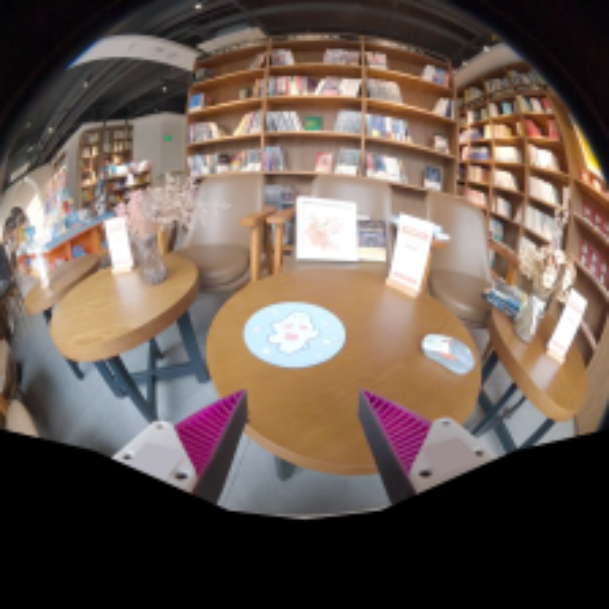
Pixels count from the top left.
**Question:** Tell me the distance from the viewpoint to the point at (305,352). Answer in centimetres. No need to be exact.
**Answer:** 42 centimeters.

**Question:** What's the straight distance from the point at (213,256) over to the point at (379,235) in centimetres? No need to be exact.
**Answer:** 82 centimeters.

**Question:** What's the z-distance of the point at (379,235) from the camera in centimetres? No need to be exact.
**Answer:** 111 centimeters.

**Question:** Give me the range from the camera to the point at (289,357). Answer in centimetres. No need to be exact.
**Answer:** 41 centimeters.

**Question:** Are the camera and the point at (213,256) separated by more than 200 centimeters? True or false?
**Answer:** False.

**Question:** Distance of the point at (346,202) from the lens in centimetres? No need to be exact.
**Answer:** 104 centimeters.

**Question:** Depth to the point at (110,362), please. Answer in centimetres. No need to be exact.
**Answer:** 46 centimeters.

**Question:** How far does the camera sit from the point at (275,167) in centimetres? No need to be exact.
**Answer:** 188 centimeters.

